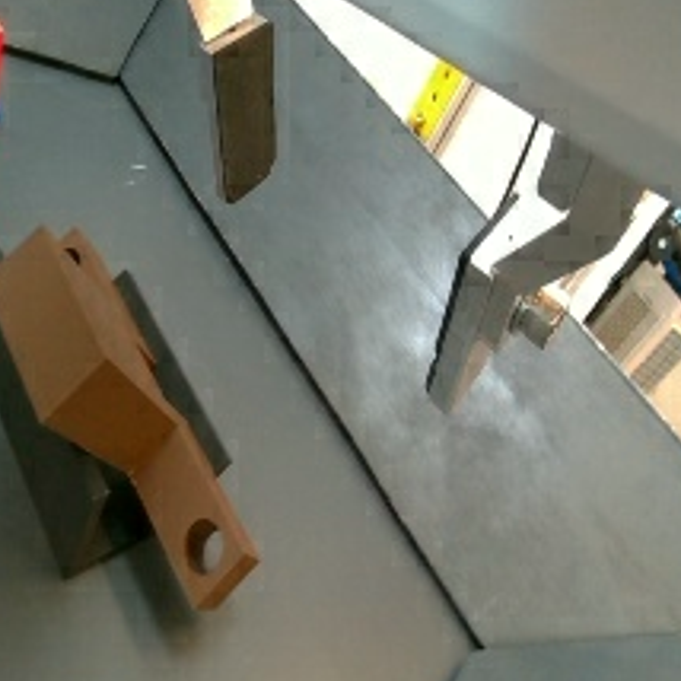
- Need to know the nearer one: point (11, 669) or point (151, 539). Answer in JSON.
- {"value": "point (11, 669)"}
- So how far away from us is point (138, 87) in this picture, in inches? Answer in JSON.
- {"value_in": 21.0}
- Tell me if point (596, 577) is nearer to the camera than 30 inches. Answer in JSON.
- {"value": true}
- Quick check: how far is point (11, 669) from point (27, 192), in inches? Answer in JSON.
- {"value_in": 10.5}
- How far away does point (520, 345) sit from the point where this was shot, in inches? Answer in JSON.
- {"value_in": 16.8}
